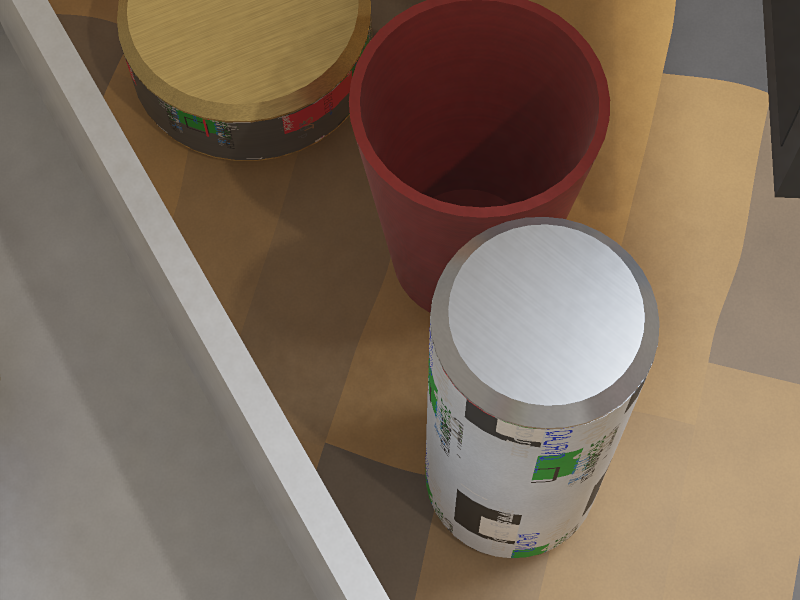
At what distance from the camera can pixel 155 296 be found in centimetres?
45.3

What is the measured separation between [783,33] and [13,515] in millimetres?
267

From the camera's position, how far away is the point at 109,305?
18.99 inches

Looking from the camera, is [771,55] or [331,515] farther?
[771,55]

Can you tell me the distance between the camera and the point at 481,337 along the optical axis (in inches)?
13.23

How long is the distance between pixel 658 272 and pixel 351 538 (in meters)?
0.194

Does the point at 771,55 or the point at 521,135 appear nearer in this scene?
the point at 771,55

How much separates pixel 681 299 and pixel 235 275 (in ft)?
0.483

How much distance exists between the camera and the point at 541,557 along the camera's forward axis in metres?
0.452

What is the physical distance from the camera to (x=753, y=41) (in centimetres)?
52.4

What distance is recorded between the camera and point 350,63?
1.590ft

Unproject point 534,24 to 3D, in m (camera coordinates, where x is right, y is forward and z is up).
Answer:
(0.038, 0.417, 0.078)

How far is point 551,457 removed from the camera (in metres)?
0.352

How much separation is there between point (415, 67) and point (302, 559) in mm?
145

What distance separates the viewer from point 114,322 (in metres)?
0.480

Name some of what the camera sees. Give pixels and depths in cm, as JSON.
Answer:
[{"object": "cup", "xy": [473, 125], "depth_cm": 46.6}]

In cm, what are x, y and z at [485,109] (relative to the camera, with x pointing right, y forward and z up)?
(2.7, 45.8, 5.9)

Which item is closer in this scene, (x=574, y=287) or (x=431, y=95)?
(x=574, y=287)
